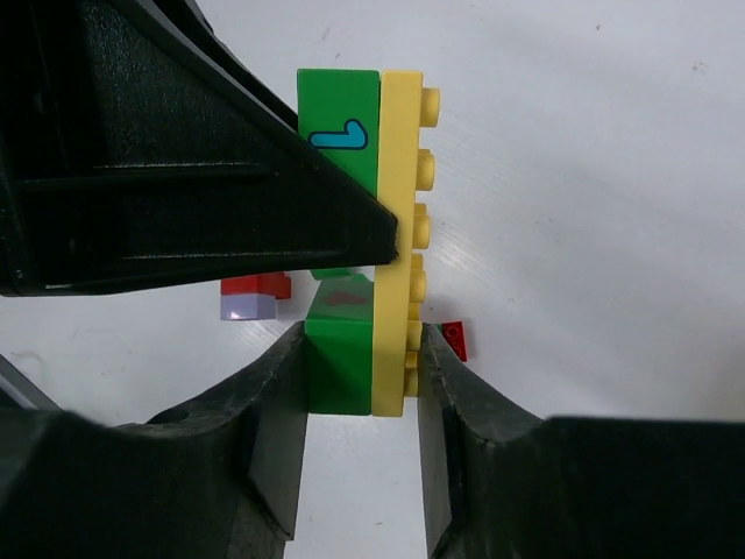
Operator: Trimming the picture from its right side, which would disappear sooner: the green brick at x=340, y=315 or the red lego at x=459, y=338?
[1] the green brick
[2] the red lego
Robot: 2
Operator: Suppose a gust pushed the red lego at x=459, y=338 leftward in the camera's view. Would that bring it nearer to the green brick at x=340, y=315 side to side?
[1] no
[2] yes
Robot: 2
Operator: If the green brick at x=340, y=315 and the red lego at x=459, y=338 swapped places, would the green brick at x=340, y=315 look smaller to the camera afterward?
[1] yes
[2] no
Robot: 1
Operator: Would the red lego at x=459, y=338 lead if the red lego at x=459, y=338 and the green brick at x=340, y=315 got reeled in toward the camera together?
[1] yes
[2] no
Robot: 2
